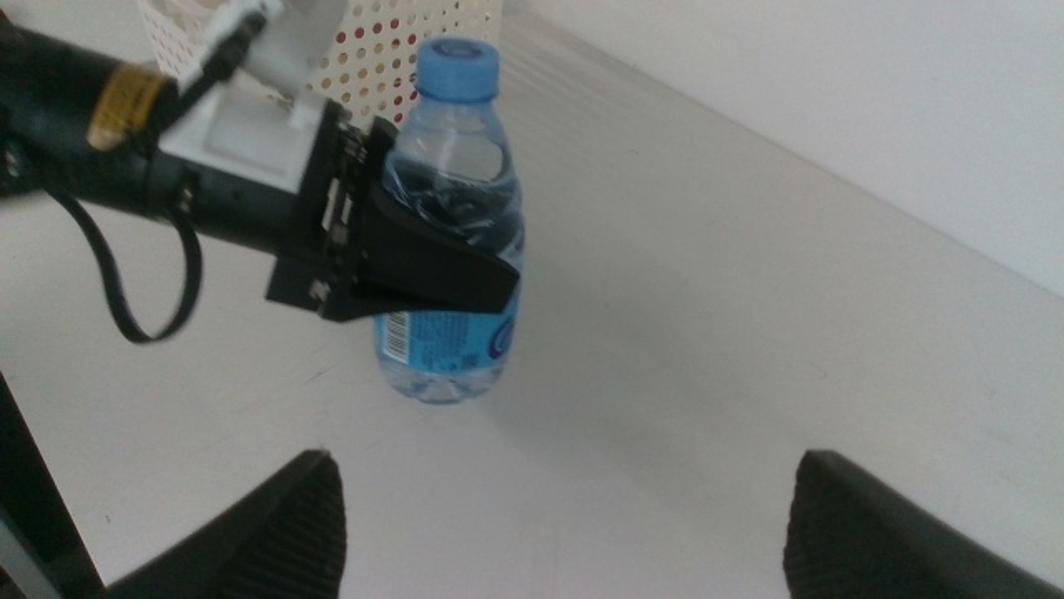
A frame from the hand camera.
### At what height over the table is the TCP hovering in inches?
9.6 in.

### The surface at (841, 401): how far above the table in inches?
0.0 in.

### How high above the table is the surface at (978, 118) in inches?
3.6 in.

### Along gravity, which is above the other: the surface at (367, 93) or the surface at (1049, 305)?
The surface at (367, 93).

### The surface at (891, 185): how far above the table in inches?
0.6 in.

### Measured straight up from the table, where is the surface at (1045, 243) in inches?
1.2 in.

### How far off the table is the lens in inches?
13.7 in.

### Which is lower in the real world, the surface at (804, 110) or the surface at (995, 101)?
The surface at (804, 110).

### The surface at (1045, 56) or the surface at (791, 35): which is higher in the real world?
The surface at (1045, 56).

